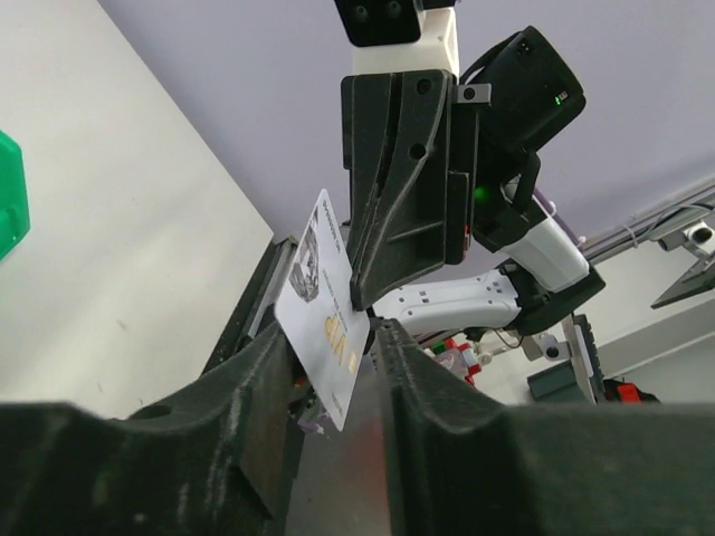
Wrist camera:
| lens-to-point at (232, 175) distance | 73.6 cm |
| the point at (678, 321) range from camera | 242.5 cm |
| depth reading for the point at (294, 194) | 75.1 cm |
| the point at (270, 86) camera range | 67.0 cm |
